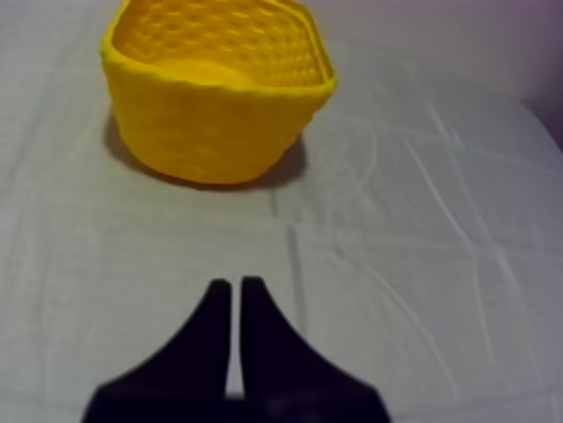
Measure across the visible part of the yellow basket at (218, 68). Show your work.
Actual span ~ 15.8 cm
Opposite edges: (110, 91), (332, 91)
Span in pixels = 332 - 110 = 222 px
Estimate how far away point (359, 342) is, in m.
0.293
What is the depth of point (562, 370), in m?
0.315
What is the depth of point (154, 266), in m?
0.294
